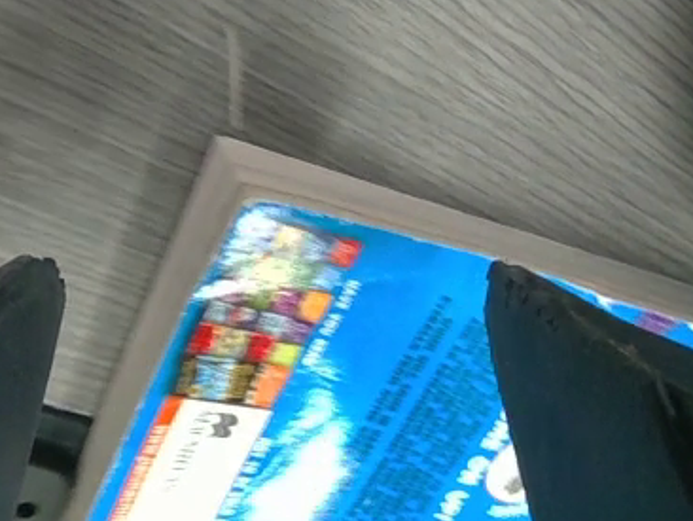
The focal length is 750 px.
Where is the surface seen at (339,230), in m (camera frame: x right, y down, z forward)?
(-0.002, -0.007, 0.164)

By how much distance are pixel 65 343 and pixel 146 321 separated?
23 millimetres

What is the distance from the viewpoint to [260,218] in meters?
0.156

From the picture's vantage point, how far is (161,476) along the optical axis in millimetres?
189

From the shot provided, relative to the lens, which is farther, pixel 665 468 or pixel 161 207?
pixel 161 207

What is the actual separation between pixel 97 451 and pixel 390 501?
0.279 feet

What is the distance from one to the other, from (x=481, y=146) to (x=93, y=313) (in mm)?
110

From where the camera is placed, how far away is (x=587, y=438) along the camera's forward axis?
4.25 inches

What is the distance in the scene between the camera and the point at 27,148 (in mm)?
159

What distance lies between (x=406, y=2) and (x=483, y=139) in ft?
0.149

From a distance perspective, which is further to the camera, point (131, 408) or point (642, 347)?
point (131, 408)

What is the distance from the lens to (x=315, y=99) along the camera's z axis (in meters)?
0.177

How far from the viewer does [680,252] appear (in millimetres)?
249

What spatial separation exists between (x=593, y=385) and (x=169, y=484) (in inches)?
4.83

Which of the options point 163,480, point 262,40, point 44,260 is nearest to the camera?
point 44,260

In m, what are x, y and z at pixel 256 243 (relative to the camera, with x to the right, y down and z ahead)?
(-0.019, -0.004, 0.159)

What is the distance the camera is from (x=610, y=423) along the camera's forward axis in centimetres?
10.0

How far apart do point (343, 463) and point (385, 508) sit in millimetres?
27

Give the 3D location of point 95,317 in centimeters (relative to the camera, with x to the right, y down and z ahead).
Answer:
(-6.4, 1.4, 18.7)

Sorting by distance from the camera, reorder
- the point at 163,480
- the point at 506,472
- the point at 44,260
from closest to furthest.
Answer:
the point at 44,260 → the point at 163,480 → the point at 506,472

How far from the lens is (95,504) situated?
0.187 m

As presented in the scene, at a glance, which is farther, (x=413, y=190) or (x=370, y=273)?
(x=413, y=190)

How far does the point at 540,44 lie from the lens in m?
0.191
